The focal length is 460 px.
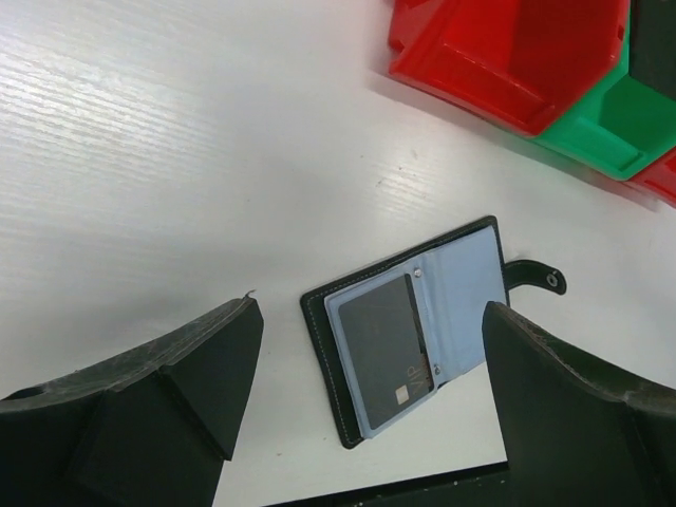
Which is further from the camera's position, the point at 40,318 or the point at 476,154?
the point at 476,154

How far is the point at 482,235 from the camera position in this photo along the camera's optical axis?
1.012 feet

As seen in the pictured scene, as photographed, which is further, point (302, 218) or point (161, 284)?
point (302, 218)

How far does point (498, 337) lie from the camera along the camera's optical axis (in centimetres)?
12.3

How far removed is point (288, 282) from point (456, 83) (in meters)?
0.14

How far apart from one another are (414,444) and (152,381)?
264 millimetres

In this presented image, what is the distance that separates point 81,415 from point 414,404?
25.3 cm

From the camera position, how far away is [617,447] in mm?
57

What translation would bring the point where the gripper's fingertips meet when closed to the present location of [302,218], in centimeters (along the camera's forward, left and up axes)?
(10.1, 2.9, 3.7)

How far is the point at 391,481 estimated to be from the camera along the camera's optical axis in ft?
1.00

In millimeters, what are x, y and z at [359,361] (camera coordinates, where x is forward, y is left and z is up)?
(268, -13, -64)

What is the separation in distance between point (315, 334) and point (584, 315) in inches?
10.83

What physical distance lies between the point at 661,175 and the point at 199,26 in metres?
0.37

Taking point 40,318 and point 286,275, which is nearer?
point 40,318

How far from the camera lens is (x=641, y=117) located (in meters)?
0.34

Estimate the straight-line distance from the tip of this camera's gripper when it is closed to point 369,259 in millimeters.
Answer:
127

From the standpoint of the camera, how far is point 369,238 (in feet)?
0.90

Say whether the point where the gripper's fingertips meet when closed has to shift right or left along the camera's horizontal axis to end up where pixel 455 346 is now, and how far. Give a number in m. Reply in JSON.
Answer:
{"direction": "right", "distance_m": 0.071}

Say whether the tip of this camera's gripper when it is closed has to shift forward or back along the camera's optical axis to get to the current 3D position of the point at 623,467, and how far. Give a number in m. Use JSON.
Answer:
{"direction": "back", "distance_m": 0.093}

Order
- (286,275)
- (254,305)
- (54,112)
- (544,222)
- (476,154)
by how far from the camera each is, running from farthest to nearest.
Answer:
(544,222) → (476,154) → (286,275) → (54,112) → (254,305)

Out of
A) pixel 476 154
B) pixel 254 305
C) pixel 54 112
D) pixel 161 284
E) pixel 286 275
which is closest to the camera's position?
pixel 254 305

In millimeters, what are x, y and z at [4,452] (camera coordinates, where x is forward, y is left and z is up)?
(56, 38, -23)

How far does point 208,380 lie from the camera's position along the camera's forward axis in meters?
0.11

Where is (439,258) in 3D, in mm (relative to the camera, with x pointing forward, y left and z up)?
(293, -67, -3)

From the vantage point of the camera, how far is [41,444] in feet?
0.20

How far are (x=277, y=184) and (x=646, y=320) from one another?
0.43m

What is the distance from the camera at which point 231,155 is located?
229mm
